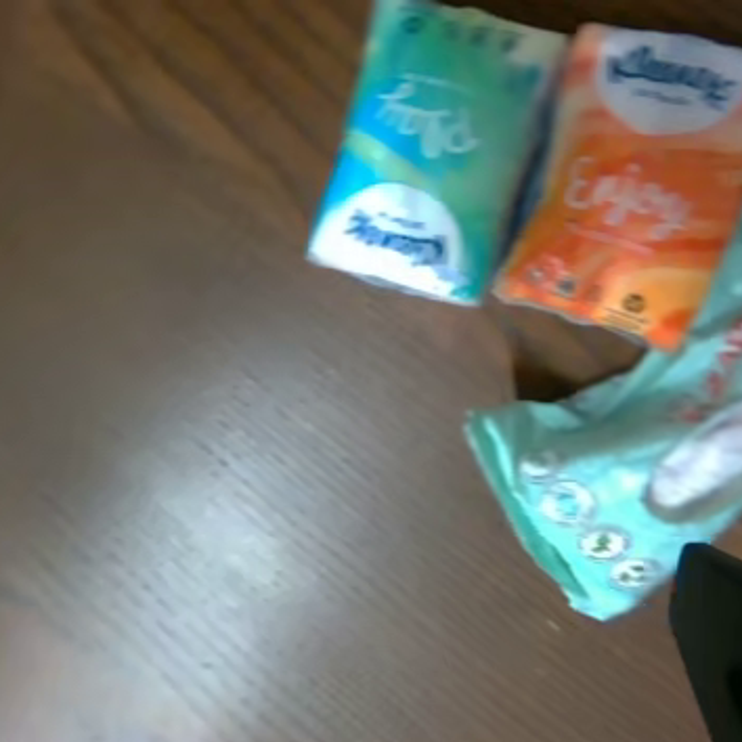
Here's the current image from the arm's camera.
[request] The twin tissue pack at 539,179 is where the teal wipes pack at 728,439 has to end up. Which way does it move, left or right?
[reply] left
[request] If the robot picked up the twin tissue pack at 539,179, which way would it have to carry it in the image to reach the teal wipes pack at 728,439, down or up?
[reply] down
